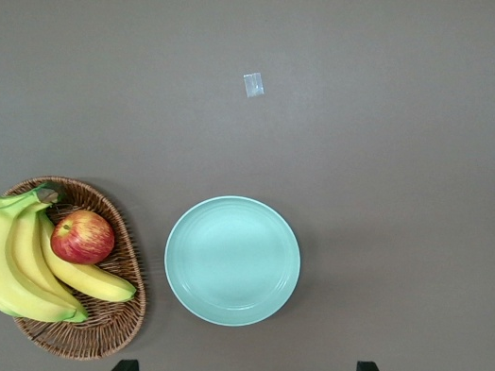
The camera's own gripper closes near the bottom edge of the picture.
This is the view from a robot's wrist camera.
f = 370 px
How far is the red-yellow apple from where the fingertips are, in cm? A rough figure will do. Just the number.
40
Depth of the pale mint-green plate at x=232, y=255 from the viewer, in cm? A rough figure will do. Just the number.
56
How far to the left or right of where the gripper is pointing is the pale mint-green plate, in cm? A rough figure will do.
left by 5
